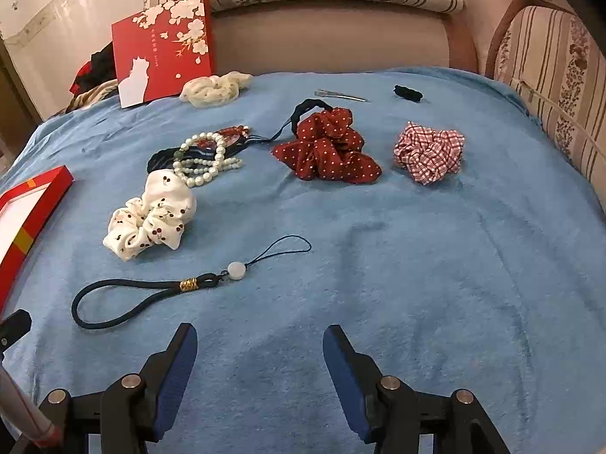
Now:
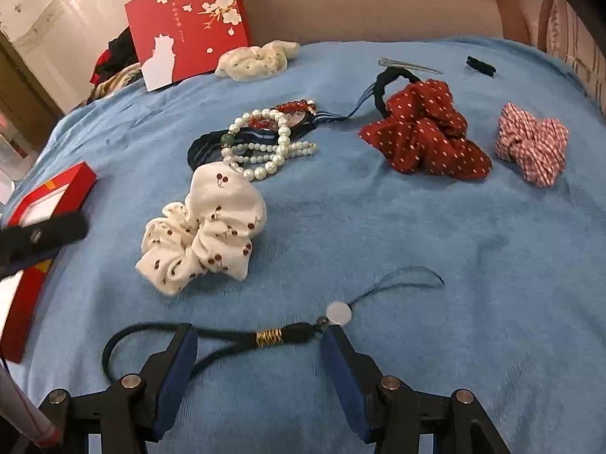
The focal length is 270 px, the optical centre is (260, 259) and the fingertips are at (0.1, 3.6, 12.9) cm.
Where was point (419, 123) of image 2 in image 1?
[316, 142]
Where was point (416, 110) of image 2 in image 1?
[317, 132]
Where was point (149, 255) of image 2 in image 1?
[113, 232]
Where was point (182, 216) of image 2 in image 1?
[139, 207]
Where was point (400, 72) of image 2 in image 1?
[317, 103]
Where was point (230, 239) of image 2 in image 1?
[168, 220]
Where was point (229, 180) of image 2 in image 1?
[171, 180]
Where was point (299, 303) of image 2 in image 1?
[213, 266]
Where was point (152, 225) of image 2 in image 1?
[117, 212]
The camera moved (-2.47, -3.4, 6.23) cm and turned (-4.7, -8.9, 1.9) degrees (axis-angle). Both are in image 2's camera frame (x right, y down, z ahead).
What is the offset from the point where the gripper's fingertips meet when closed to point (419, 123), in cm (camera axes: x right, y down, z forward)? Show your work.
In image 1: (316, 142)
Lens distortion: too large to triangulate
Depth by eye ~ 13.4 cm
Right of the camera ~ 10.2 cm
Down from the camera ~ -8.7 cm
From the fingertips = (right, down, depth) - fingertips = (10.2, -8.7, 13.4) - (0.1, 3.6, 12.9) = (10.1, -12.3, 0.5) cm
Is that point where the fingertips would close? no
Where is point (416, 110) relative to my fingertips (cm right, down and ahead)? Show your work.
In image 1: (317, 132)
Lens distortion: too large to triangulate
Depth by eye ~ 13.8 cm
Right of the camera ~ 10.5 cm
Down from the camera ~ -10.0 cm
From the fingertips = (right, down, depth) - fingertips = (10.5, -10.0, 13.8) - (0.1, 3.6, 12.9) = (10.4, -13.6, 0.9) cm
Is that point where the fingertips would close? no
